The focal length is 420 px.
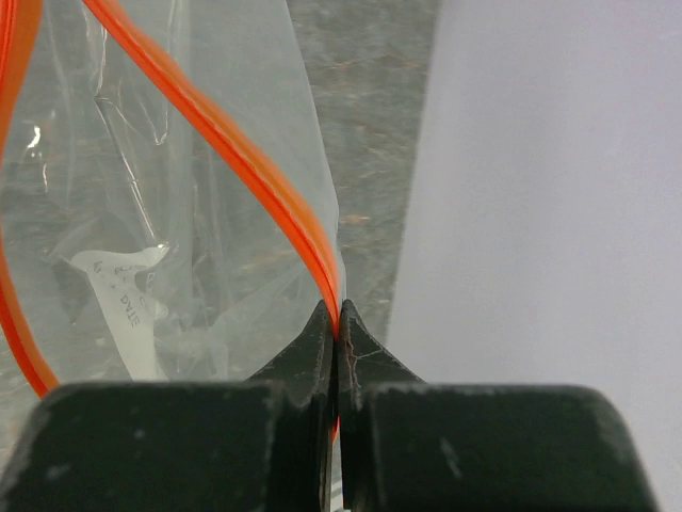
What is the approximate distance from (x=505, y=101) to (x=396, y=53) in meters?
0.152

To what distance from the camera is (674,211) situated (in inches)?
16.13

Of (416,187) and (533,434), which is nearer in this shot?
(533,434)

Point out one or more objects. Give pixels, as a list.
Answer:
- clear zip-top bag [160,224]

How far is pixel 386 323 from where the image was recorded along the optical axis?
0.560 metres

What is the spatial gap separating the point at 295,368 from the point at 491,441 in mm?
59

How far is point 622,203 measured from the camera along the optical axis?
17.25 inches

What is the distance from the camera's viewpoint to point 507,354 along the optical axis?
500 mm

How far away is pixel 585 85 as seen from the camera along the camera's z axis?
1.539ft

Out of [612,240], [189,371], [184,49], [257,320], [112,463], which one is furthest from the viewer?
[612,240]

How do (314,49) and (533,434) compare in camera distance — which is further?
(314,49)

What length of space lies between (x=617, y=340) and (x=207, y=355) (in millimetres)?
411

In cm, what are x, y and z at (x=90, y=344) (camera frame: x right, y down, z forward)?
(-17.3, 6.0, 28.5)

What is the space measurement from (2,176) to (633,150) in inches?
21.52

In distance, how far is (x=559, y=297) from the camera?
0.469 metres

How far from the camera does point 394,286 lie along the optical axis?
563 millimetres

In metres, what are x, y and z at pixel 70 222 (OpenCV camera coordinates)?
(-0.175, -0.023, 0.267)

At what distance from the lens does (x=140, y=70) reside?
285mm
